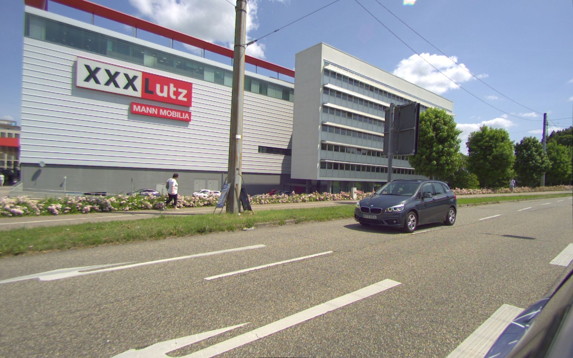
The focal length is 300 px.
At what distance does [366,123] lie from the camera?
210 feet

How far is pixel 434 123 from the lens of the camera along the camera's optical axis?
91.1ft

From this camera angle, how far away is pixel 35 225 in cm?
783

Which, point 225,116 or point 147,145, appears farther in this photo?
point 225,116

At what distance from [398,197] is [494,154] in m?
32.1

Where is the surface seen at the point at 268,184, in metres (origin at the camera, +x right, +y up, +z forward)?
(-3.27, -1.94, 68.85)

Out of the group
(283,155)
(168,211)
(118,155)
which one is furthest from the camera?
(283,155)

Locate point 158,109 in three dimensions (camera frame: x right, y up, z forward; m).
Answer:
(-22.02, 11.35, 52.63)

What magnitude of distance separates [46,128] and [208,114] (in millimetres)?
25754

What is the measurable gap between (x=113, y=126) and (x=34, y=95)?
34.3ft

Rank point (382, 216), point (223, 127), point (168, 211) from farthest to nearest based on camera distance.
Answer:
point (223, 127)
point (168, 211)
point (382, 216)

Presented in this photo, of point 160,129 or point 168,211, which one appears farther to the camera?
point 160,129

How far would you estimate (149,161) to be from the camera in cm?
5226

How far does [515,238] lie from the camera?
7.71 meters

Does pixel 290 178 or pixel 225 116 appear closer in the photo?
pixel 225 116

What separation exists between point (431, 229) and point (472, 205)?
11455 mm

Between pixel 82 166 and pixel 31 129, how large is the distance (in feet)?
25.9

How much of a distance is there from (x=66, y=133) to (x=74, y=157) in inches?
140

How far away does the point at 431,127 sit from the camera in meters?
27.5

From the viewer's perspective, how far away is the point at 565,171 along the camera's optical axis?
4763 cm

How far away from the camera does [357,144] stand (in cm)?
6179

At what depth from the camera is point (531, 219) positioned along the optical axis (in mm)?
11745

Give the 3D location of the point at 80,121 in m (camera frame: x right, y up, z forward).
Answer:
(-31.27, 8.00, 45.88)
